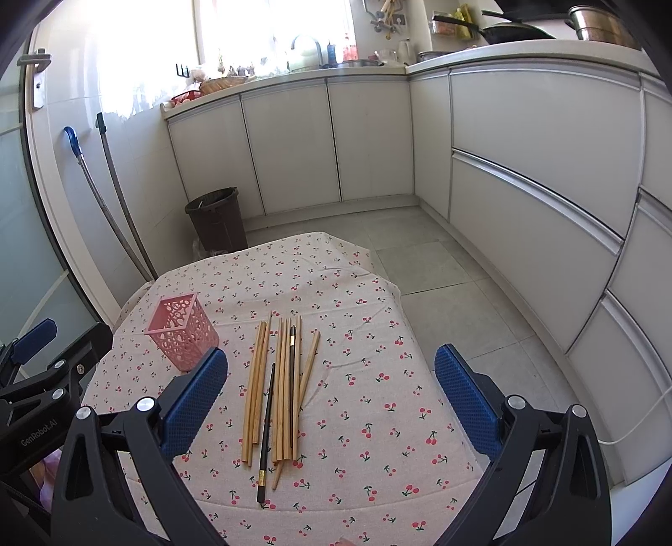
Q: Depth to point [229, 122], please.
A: That's 98.4cm.
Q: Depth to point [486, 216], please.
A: That's 72.5cm.
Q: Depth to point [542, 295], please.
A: That's 51.3cm.
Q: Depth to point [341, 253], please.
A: That's 55.3cm.
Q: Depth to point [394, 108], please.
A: That's 102.8cm.
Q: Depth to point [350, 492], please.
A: That's 19.8cm.
